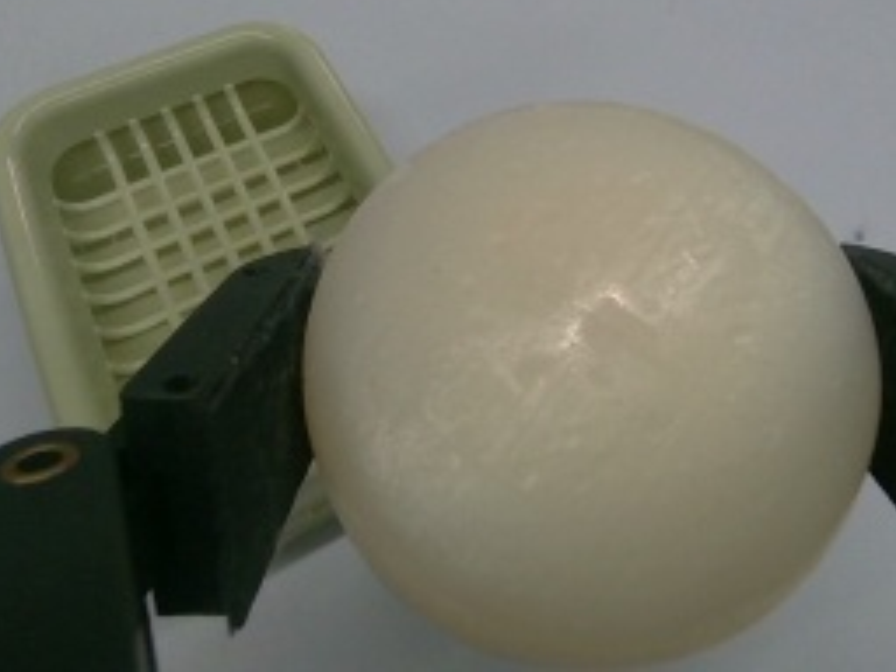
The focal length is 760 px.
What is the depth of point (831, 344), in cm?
7.8
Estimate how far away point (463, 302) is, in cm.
7.7
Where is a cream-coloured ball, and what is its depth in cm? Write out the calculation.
Pixel: (593, 348)
Edges: (306, 385), (876, 385)
Size in the image = 876 - 306 = 570 px
Actual size ~ 6.0 cm
Distance from the camera = focal length * actual size / size in the image = 760 * 6.0 / 570 = 8.0 cm
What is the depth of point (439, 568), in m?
0.070
